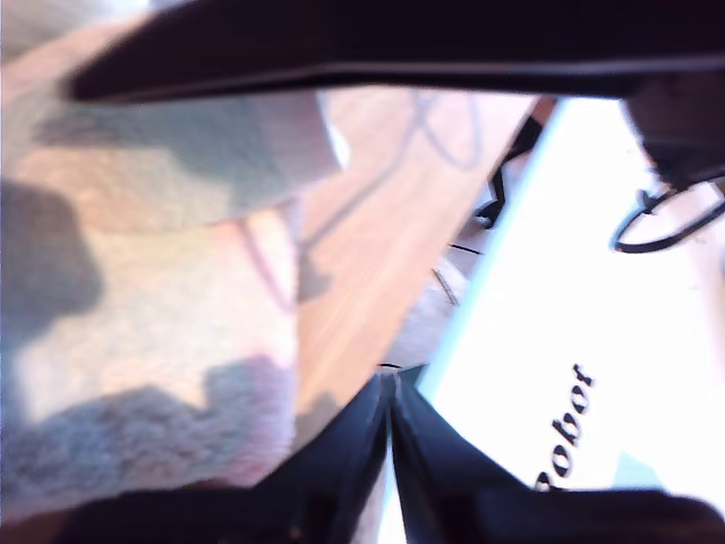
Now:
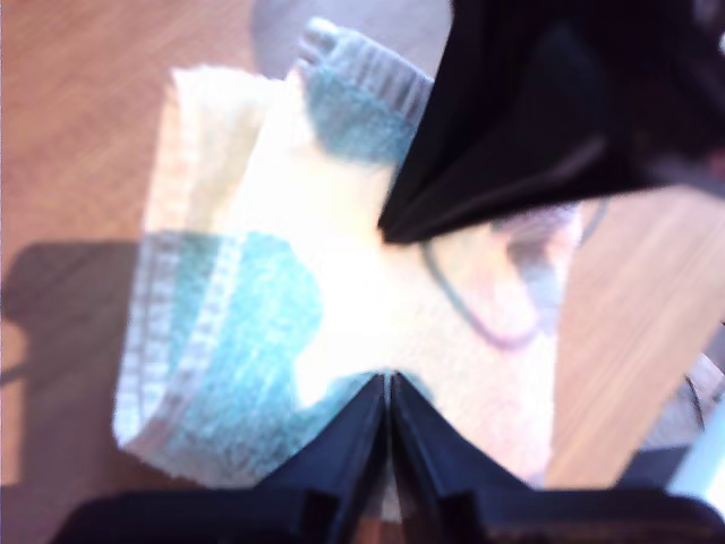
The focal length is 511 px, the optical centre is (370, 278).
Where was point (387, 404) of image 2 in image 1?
on the gripper
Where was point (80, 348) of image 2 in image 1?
out of view
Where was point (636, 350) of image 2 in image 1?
[377, 273]
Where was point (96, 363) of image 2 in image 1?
out of view
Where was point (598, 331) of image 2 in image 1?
[343, 258]
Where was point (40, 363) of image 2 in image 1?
out of view
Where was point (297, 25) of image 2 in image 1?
out of view
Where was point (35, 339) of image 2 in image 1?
out of view
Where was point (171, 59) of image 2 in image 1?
out of view
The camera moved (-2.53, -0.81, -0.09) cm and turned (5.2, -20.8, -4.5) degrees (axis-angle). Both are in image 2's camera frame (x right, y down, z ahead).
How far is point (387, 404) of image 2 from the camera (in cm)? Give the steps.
In image 1: it moves with the camera, so can't triangulate
Depth ≈ 11.5 cm
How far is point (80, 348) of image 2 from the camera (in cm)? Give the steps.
In image 1: out of view, so can't triangulate
Depth ≈ 15.6 cm
